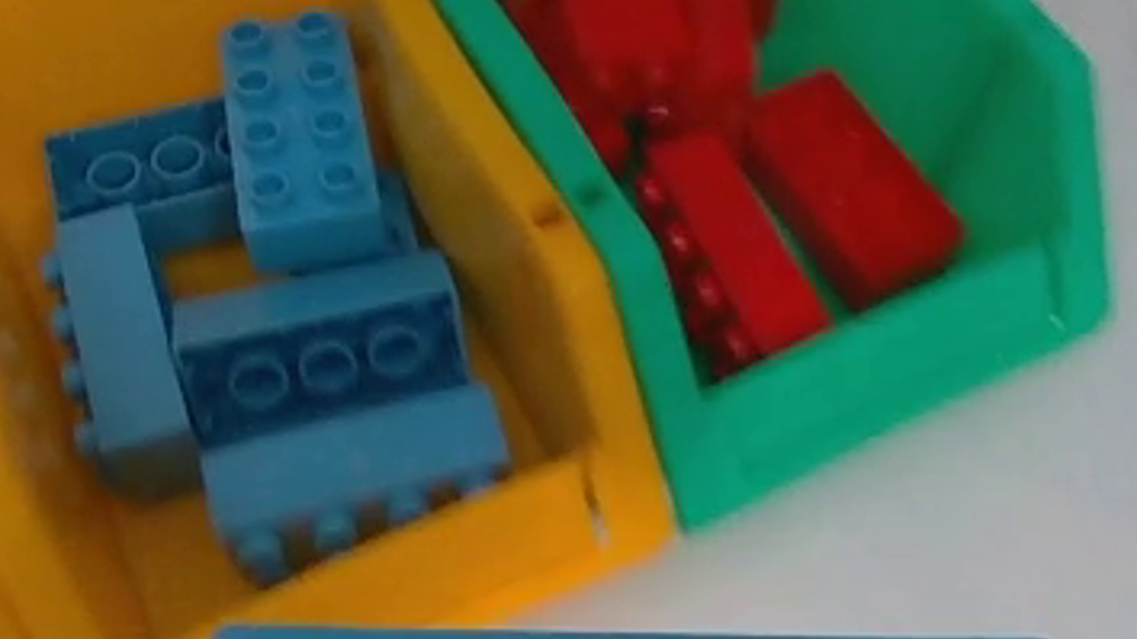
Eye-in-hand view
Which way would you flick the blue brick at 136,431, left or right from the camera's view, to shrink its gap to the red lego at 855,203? right
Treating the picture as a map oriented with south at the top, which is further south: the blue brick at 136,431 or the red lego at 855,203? the red lego
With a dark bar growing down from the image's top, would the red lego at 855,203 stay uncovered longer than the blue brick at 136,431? no
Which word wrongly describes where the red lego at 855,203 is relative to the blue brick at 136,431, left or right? left
